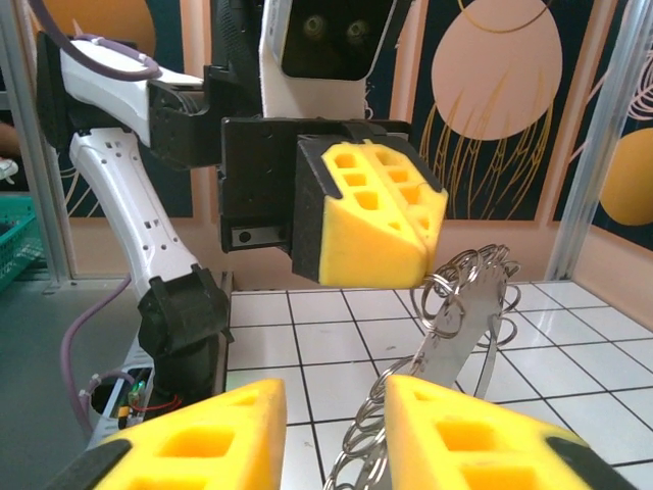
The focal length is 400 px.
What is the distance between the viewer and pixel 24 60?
0.577 metres

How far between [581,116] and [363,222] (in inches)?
33.61

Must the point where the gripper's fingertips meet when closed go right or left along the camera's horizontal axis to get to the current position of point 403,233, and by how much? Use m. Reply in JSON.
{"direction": "right", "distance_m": 0.023}

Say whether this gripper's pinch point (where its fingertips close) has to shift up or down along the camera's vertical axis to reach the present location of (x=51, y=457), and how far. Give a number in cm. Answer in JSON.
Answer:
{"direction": "down", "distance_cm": 17.1}

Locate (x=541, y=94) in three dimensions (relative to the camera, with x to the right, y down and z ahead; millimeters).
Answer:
(407, -293, 756)

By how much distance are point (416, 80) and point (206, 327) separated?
0.552 meters

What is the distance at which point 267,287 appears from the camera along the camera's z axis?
0.800 metres

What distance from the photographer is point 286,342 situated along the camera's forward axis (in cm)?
59.2

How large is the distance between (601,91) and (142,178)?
0.832 metres

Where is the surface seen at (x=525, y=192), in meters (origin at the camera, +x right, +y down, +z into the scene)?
(0.415, -0.118, 0.832)

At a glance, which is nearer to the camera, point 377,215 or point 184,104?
point 377,215

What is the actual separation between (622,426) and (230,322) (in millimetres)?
537

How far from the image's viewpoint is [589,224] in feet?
2.786

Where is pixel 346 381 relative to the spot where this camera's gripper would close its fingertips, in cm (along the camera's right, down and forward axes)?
(2.4, 13.7, 42.9)

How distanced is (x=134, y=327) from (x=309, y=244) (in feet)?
1.773

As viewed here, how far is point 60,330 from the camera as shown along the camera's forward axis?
58.0 centimetres

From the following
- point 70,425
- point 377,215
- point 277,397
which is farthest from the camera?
point 70,425

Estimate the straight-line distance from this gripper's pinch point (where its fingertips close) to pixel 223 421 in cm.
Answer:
3.0

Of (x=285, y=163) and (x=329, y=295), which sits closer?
(x=285, y=163)

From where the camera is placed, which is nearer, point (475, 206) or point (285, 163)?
point (285, 163)

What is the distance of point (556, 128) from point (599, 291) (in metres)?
0.349

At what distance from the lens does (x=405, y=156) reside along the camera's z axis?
166mm

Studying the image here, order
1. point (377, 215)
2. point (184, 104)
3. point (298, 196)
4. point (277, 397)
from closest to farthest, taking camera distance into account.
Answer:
point (277, 397)
point (377, 215)
point (298, 196)
point (184, 104)

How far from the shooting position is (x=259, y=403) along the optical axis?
0.076m

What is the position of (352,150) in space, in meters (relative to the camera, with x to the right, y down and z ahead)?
(0.010, -0.039, 0.160)

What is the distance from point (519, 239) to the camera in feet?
2.862

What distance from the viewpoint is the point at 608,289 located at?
81.1cm
